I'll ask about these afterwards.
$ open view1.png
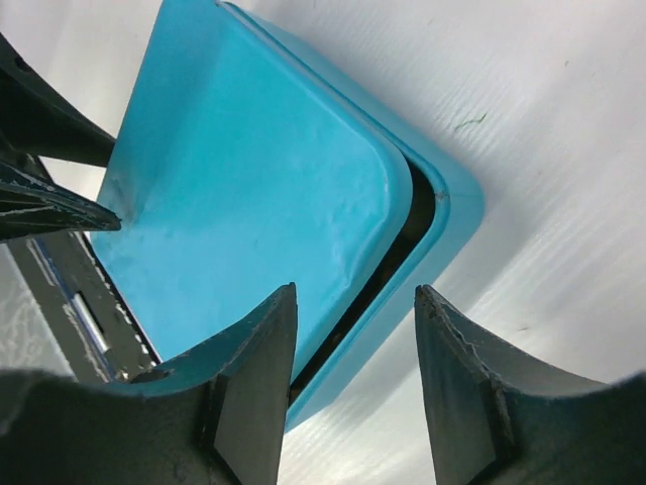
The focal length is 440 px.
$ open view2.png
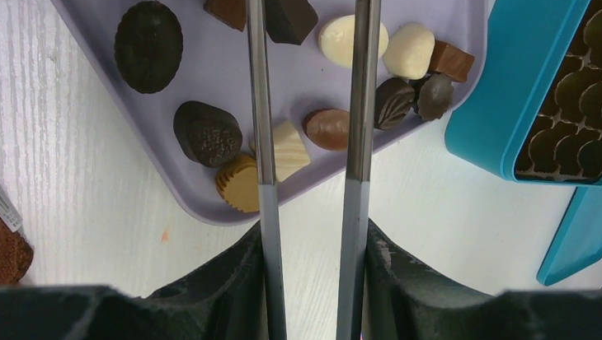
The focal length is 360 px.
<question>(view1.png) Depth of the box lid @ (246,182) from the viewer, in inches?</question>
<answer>8.3</answer>
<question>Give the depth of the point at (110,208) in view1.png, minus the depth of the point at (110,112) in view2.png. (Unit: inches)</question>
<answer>4.8</answer>
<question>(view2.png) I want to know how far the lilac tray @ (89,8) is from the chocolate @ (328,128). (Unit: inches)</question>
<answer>4.7</answer>
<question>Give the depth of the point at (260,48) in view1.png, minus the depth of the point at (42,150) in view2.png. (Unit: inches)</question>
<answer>1.6</answer>
